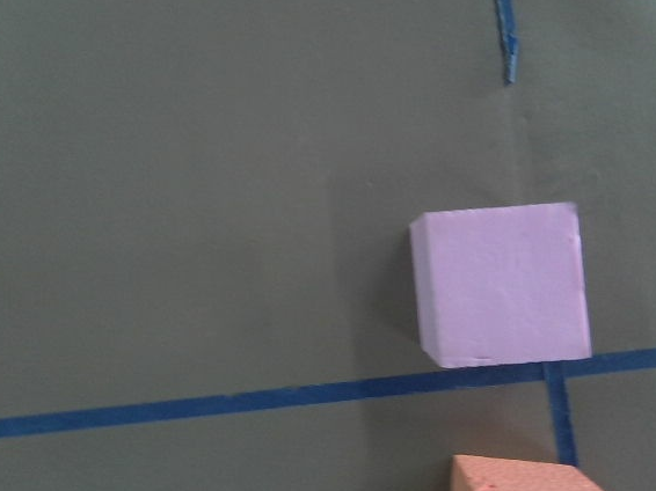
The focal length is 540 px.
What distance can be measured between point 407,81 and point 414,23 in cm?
3.0

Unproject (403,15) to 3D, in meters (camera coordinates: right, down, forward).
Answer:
(0.039, -0.118, 0.279)

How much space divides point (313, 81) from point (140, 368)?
17.2 cm

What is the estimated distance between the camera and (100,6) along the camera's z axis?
11.27 inches

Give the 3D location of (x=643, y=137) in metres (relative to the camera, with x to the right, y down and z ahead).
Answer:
(0.159, -0.055, 0.269)

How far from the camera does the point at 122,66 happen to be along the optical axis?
284mm

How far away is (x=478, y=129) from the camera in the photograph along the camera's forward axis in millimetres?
273

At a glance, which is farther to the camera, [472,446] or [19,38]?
[19,38]

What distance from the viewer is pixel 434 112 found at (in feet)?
0.903

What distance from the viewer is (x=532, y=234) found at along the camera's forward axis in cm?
21.2

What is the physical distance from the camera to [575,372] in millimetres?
264

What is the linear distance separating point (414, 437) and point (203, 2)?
24.7 cm

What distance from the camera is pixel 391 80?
10.92 inches

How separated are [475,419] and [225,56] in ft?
0.736

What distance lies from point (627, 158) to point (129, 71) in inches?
10.18

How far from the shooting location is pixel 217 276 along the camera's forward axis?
0.907 feet

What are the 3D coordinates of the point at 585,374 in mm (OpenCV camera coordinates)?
(128, 64, 264)

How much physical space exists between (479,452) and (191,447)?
0.144 metres

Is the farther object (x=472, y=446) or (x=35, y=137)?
(x=35, y=137)

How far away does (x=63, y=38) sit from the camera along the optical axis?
28.6cm
